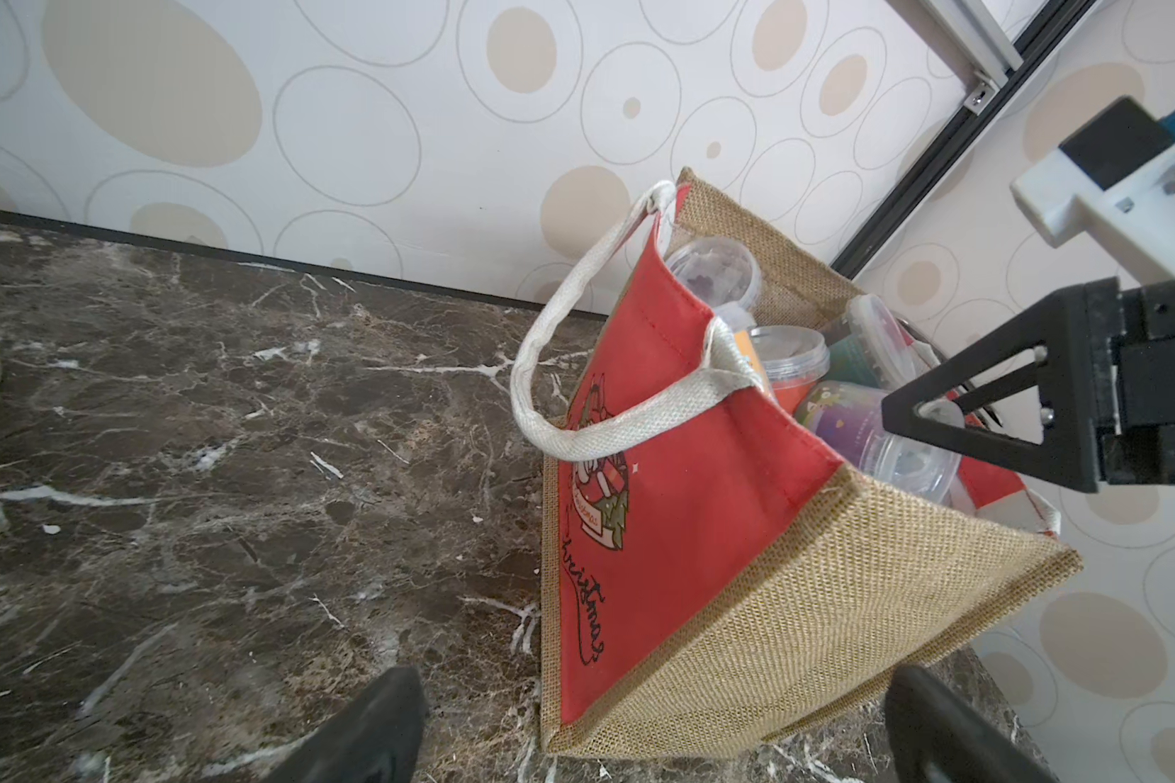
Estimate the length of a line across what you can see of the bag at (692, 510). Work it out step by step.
Physical size: about 29.9 cm
Opposite edges: (535, 321), (856, 706)
Apparent size = sqrt((856 - 535)^2 + (706 - 321)^2) = 501 px
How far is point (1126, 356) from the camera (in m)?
0.17
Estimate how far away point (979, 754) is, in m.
0.07
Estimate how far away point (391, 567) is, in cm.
30.4
